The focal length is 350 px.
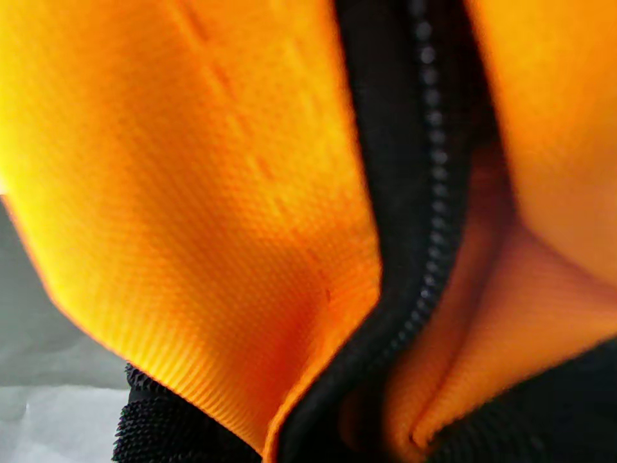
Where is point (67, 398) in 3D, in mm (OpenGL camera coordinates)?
(-319, -223, -493)

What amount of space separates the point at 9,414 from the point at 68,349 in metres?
0.092

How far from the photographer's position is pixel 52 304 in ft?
1.647

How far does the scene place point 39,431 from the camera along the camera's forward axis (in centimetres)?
47.5

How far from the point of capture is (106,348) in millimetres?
521

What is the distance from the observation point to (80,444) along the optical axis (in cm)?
49.7

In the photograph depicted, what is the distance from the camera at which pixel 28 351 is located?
1.573ft

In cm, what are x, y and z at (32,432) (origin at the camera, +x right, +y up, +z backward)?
(-35.0, -25.6, -47.1)

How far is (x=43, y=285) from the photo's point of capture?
502 millimetres

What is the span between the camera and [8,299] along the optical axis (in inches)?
18.95

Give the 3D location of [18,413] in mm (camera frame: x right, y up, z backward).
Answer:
(-362, -229, -466)

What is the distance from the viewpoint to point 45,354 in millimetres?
487

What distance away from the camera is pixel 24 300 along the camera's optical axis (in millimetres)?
488
